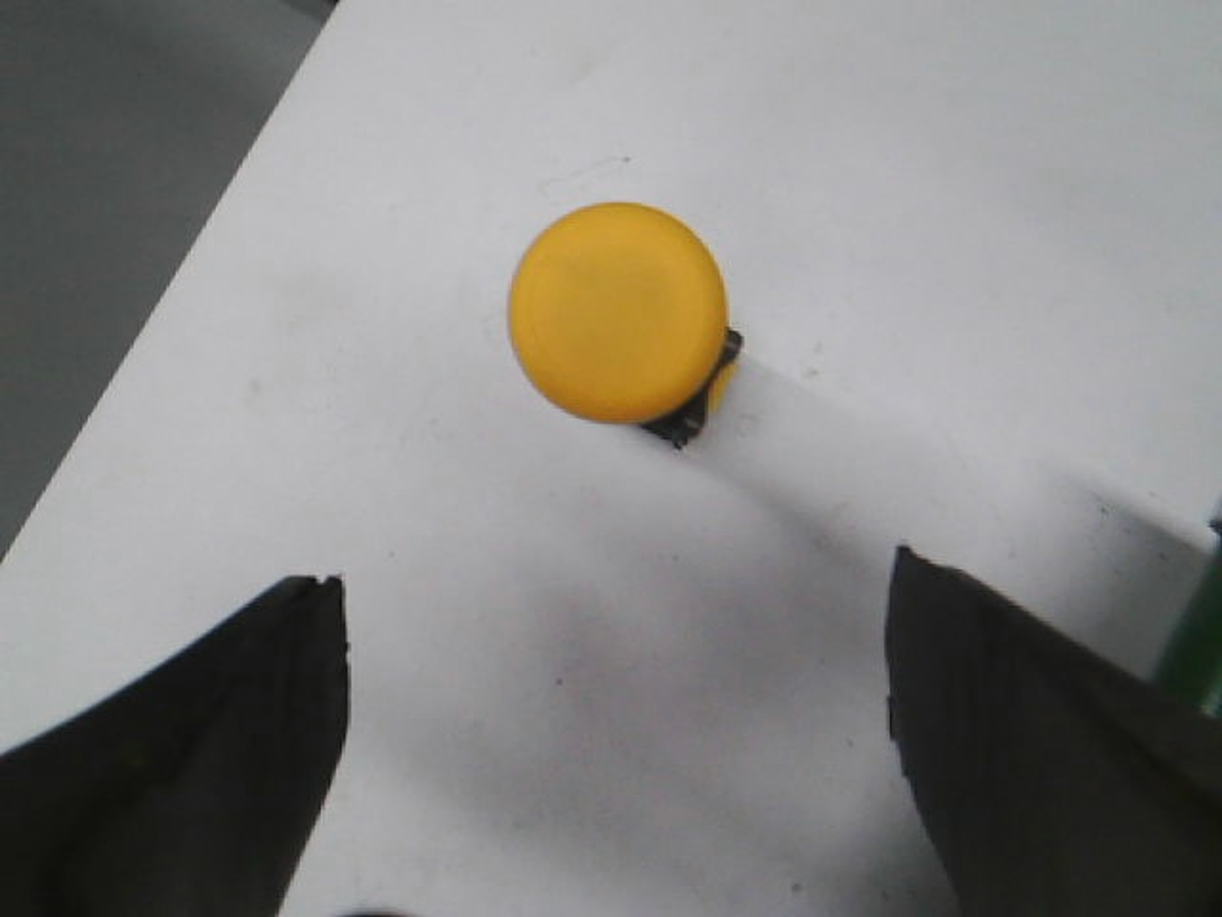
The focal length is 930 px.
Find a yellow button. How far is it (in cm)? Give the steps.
Position in the image: (617, 297)
Edge pixels: (618, 203), (618, 421)
Size in pixels = 421 − 203 = 218 px
Actual size ≈ 3.8 cm
Depth = focal length × actual size ÷ size in pixels = 930 × 3.8 ÷ 218 = 16.2 cm
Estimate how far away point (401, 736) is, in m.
0.231
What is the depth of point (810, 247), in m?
0.233
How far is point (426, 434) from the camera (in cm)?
23.9
